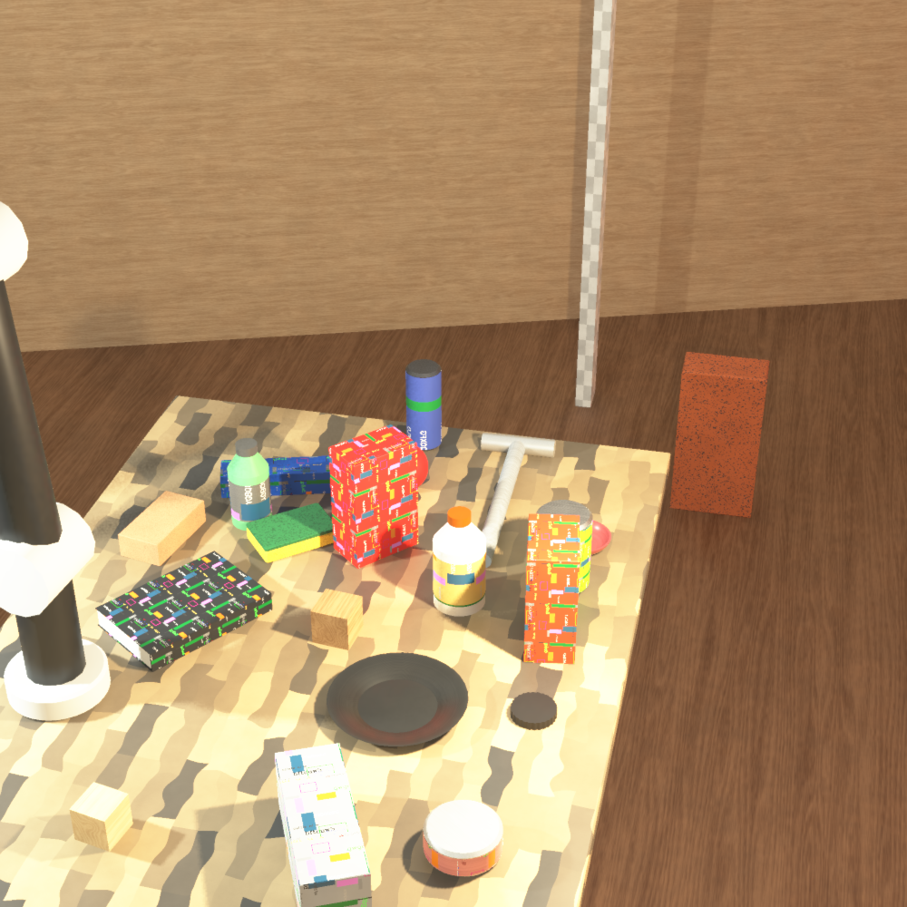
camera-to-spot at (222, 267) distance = 447 cm
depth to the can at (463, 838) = 164 cm
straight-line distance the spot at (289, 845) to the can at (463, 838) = 18 cm
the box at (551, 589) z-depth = 187 cm
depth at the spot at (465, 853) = 162 cm
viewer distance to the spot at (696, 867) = 284 cm
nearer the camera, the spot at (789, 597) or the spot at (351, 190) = the spot at (789, 597)
